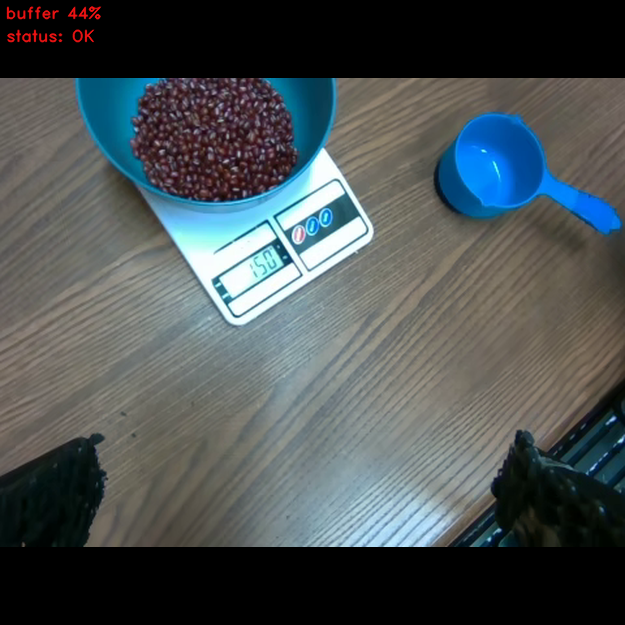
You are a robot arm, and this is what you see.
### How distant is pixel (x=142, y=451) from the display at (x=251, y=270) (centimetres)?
Approximately 17.1 centimeters

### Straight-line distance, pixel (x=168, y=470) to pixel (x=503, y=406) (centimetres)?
Approximately 30.4 centimeters

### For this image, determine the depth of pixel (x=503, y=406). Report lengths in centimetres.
Approximately 39.7 centimeters

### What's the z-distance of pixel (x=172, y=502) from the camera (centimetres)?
Approximately 33.7 centimeters

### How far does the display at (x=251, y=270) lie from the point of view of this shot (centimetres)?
Approximately 35.3 centimeters

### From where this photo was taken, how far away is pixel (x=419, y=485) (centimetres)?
Approximately 37.5 centimeters

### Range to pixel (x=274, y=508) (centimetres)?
Approximately 35.1 centimeters

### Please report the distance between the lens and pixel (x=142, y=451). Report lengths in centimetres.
Approximately 33.8 centimeters

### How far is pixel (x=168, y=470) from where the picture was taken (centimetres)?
Approximately 33.9 centimeters

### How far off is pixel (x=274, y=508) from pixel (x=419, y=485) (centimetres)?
Approximately 13.0 centimeters

